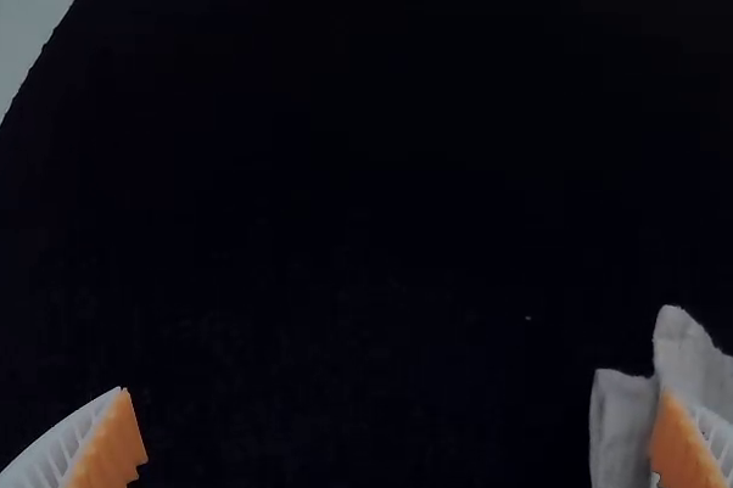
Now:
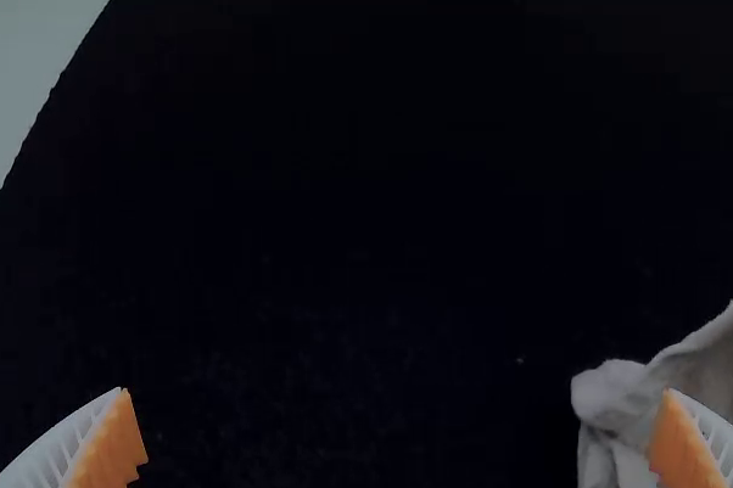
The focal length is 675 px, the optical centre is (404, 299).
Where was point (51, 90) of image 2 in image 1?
[42, 48]
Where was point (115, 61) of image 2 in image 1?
[107, 16]
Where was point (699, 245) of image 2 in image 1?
[711, 206]
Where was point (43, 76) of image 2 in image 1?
[34, 34]
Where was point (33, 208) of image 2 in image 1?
[20, 167]
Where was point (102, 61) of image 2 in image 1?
[95, 17]
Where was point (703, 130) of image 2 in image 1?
[712, 91]
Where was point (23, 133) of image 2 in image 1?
[12, 91]
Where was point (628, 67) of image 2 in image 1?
[636, 25]
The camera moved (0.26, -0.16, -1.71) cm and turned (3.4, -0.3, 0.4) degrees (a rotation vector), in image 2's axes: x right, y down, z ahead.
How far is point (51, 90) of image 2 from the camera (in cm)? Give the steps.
Match in image 1: (42, 48)
Lens distortion: too large to triangulate
Depth by eye ≈ 42.6 cm
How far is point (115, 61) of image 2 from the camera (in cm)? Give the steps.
Match in image 1: (107, 16)
Lens distortion: too large to triangulate
Depth by eye ≈ 44.8 cm
